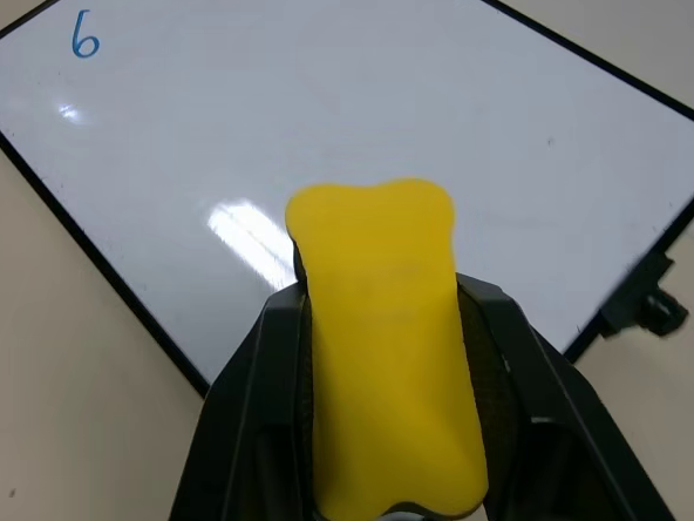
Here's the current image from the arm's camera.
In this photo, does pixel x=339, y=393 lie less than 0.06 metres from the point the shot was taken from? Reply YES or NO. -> NO
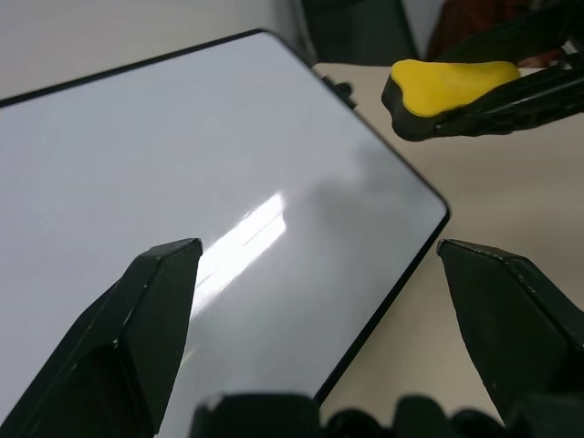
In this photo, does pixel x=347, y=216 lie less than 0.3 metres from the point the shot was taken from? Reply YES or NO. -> YES
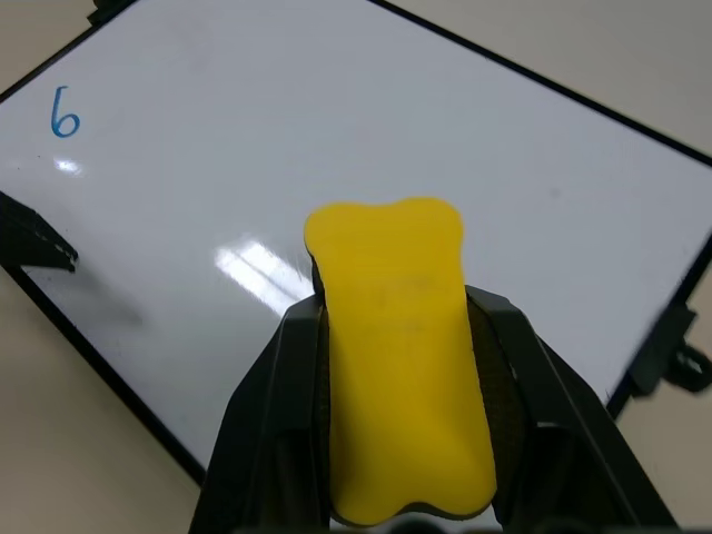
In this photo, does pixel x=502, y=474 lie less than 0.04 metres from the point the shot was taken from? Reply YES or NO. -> NO
